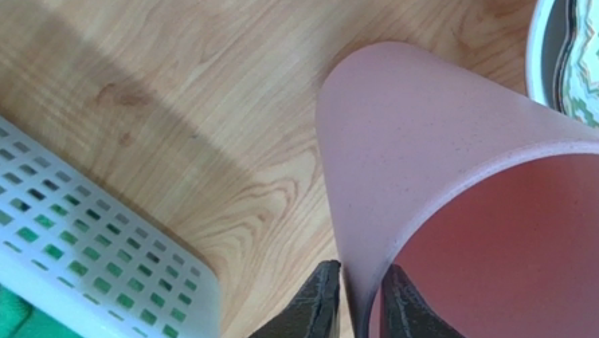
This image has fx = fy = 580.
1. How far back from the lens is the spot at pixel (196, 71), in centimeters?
26.2 centimeters
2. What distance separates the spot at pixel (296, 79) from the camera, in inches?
10.0 inches
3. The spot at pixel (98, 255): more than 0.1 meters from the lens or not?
yep
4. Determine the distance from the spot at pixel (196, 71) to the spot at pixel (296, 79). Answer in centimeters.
4.4 centimeters
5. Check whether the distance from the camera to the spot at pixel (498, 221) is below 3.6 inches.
nope
